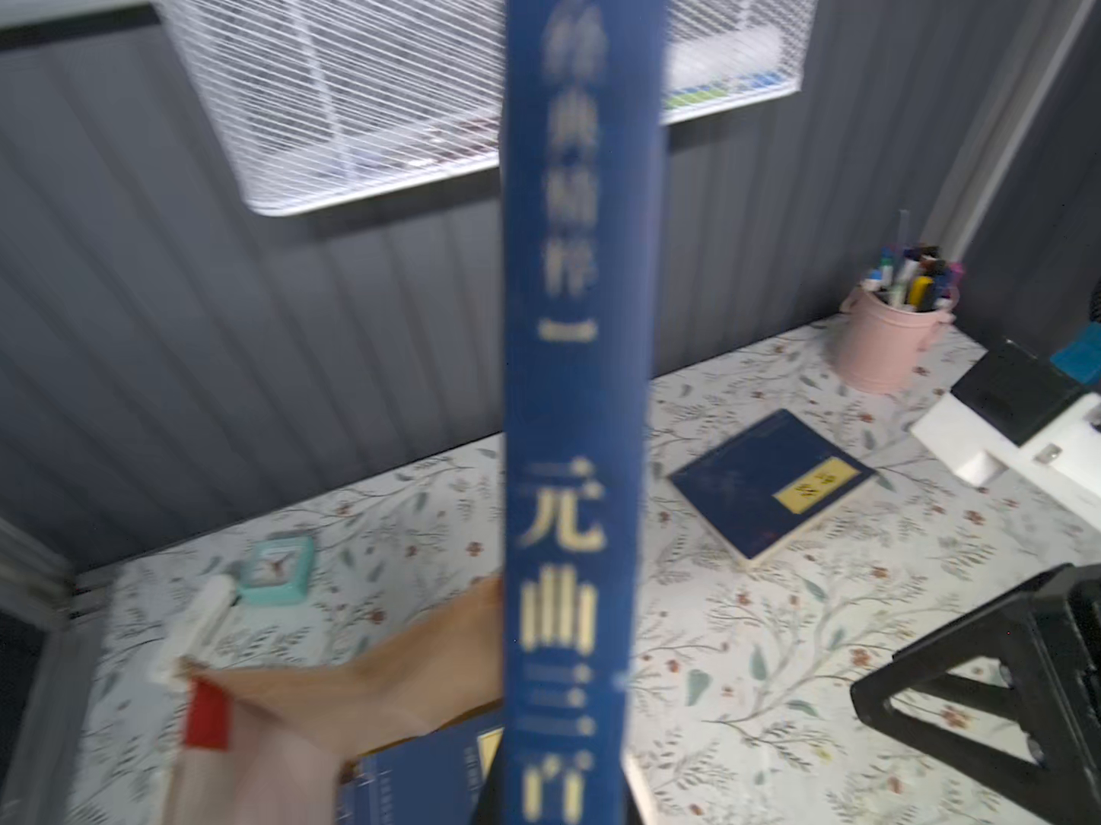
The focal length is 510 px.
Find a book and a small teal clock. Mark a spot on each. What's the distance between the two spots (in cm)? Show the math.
Book: at (776, 477), depth ≈ 57.7 cm
Small teal clock: at (279, 565), depth ≈ 54.4 cm
Gap across the image ≈ 54.9 cm
Depth gap = 57.7 - 54.4 = 3.3 cm
Straight-line distance = √(gap across the image² + depth gap²) = √(54.9² + 3.3²) = 55.0 cm
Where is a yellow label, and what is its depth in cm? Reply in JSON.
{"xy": [832, 473], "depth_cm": 56.9}
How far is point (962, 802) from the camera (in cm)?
39.2
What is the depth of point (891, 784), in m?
0.40
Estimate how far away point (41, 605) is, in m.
0.56
